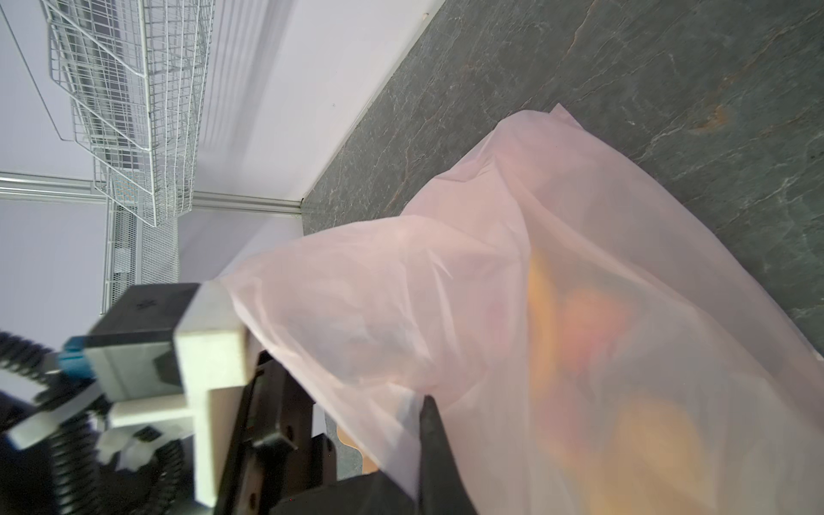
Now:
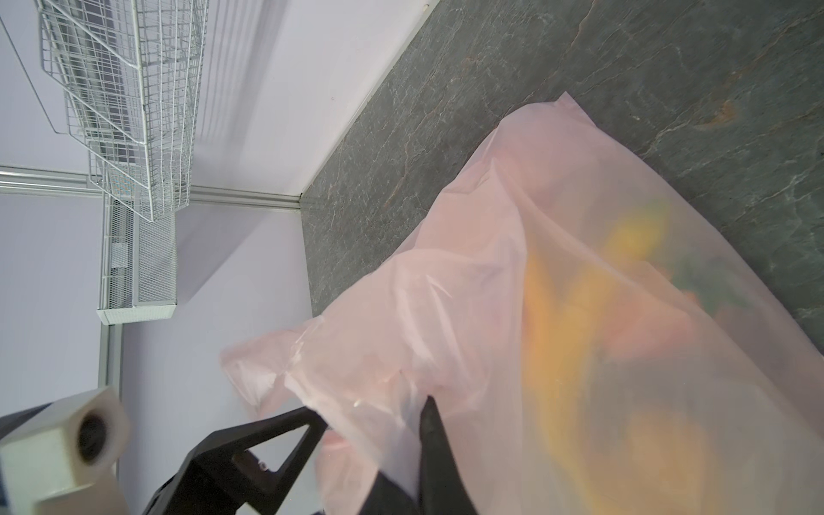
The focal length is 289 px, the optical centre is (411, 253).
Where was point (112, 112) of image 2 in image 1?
[117, 119]
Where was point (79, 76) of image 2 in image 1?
[85, 85]
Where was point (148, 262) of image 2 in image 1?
[150, 267]
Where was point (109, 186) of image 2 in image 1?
[113, 191]
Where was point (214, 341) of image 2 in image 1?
hidden
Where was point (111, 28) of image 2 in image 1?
[118, 38]
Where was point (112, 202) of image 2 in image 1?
[116, 208]
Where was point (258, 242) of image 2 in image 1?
[260, 247]
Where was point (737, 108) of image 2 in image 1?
[730, 113]
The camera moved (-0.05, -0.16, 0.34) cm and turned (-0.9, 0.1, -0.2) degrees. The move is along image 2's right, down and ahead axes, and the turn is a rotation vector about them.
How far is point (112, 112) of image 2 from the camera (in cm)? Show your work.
Same point in image 1: (117, 119)
Lens distortion: small, but non-square pixels can throw off triangulation
Depth by eye: about 49.4 cm
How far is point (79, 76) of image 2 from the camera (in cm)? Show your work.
Same point in image 1: (85, 85)
Lens distortion: small, but non-square pixels can throw off triangulation
Depth by eye: about 41.3 cm
